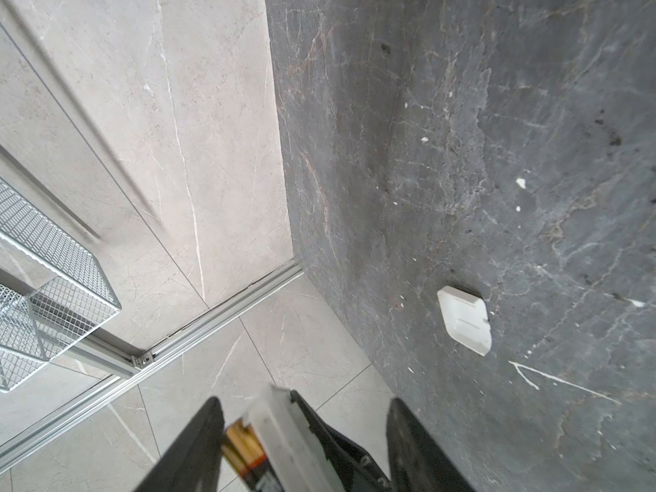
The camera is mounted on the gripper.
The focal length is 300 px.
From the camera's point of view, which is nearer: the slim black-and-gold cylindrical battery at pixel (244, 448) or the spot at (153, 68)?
slim black-and-gold cylindrical battery at pixel (244, 448)
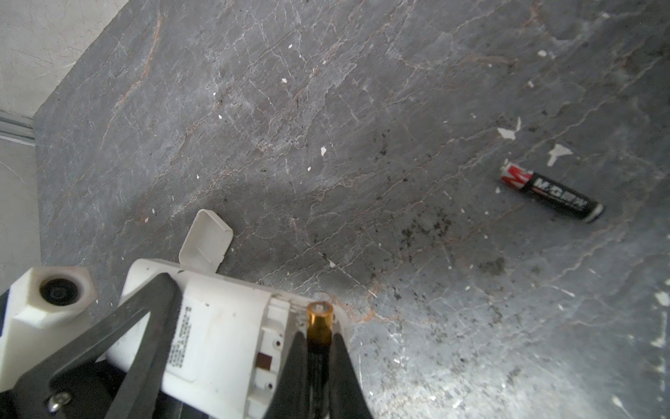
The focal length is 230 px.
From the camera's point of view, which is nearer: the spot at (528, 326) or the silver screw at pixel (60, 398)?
silver screw at pixel (60, 398)
